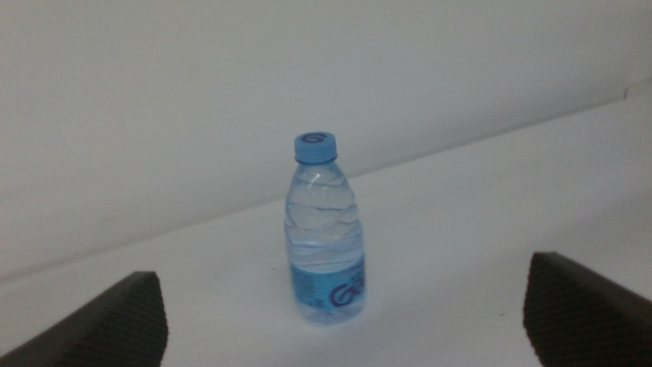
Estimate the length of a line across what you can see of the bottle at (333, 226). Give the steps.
Real span ≈ 5.9 cm
Edge pixels: (286, 232), (360, 224)
Apparent span = √((360 − 286)² + (232 − 224)²) = 74 px
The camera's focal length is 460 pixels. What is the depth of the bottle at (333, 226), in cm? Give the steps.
Distance from the camera = focal length × real span ÷ apparent span = 460 × 5.9 ÷ 74 = 36.7 cm
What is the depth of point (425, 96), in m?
0.706
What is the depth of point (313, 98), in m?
0.626
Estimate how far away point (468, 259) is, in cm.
46.2
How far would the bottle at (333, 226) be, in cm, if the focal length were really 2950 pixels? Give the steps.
Distance from the camera = focal length × real span ÷ apparent span = 2950 × 5.9 ÷ 74 = 235.2 cm
